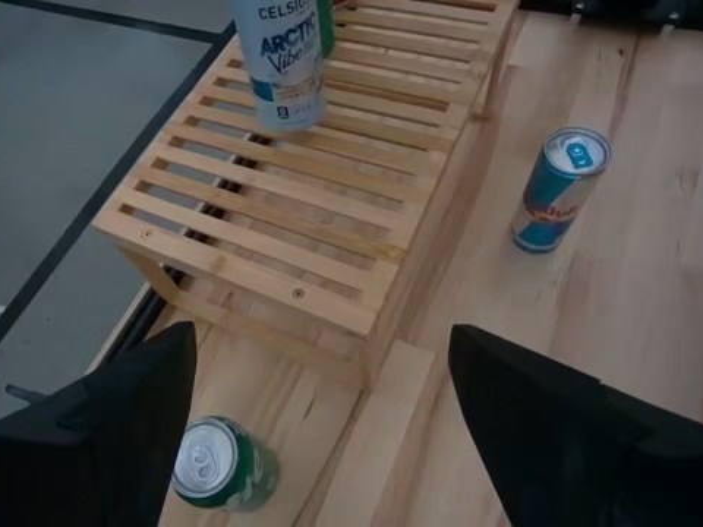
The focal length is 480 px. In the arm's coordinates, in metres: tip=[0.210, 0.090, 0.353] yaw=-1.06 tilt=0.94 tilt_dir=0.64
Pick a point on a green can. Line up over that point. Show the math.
Green can: at (214, 467)
Spot straight below the gripper: (375, 515)
Error right in the image ≈ -0.107 m
Error up in the image ≈ 0.020 m
Image right, in the arm's axes = (cos(yaw), sin(yaw)) = (cos(-1.06), sin(-1.06)) = (0.489, -0.872)
Image up, in the arm's axes = (-sin(yaw), cos(yaw)) = (0.872, 0.489)
Move = error right · image right + error up · image up = -0.107 · (0.489, -0.872) + 0.020 · (0.872, 0.489) = (-0.035, 0.103) m
New position = tip + move = (0.210, 0.090) + (-0.035, 0.103) = (0.175, 0.193) m
Distance to move = √((-0.035)² + 0.103²) = 0.109 m
Lined up before moving (within 0.02 m)? 0.109 ≥ 0.02, so no
